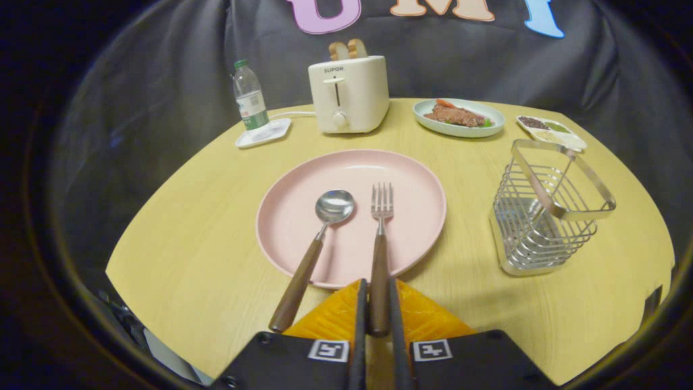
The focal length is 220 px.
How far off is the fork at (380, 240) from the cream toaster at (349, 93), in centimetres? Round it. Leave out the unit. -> 30
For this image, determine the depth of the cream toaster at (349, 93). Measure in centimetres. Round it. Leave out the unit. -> 35
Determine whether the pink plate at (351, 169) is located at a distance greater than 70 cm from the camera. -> no
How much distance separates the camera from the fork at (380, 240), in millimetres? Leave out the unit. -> 184
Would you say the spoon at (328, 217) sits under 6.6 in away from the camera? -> no
